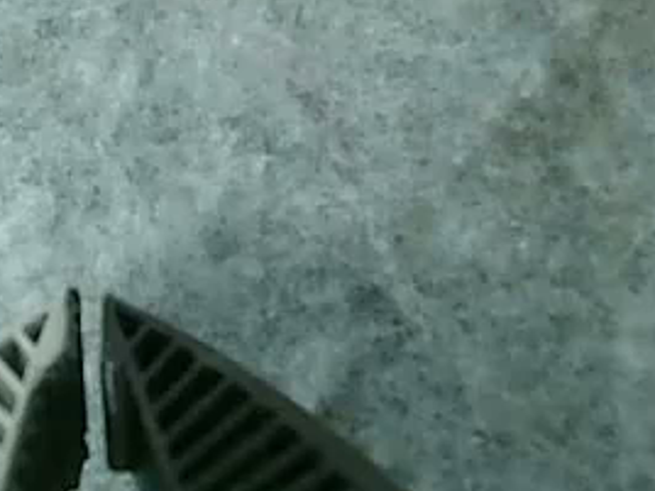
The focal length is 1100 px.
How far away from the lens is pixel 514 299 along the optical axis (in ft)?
0.506

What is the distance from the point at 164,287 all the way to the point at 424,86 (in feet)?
0.153

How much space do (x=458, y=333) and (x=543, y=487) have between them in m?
0.022

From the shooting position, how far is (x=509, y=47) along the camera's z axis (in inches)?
6.34

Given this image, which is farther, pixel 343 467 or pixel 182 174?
pixel 182 174

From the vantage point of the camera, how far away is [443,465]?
149 millimetres

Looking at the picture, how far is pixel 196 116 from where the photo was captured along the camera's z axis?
157 millimetres

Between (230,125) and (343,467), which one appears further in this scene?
(230,125)

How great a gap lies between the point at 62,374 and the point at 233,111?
0.054 metres

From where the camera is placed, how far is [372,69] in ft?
0.523

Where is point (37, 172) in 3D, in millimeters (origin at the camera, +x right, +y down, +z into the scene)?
(-41, -10, 153)

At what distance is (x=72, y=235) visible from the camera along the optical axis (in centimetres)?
15.2

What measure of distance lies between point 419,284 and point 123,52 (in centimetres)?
5.4

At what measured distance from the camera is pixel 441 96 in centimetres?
15.9

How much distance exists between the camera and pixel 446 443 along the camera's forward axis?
0.492 feet

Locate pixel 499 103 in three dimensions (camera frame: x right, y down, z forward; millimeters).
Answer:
(24, -20, 159)

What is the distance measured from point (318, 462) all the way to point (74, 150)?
0.235ft

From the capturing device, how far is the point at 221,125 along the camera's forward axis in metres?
0.156

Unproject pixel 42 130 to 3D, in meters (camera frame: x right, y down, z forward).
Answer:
(-0.041, -0.016, 0.155)

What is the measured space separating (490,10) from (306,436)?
0.082 meters

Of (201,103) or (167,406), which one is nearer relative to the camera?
(167,406)
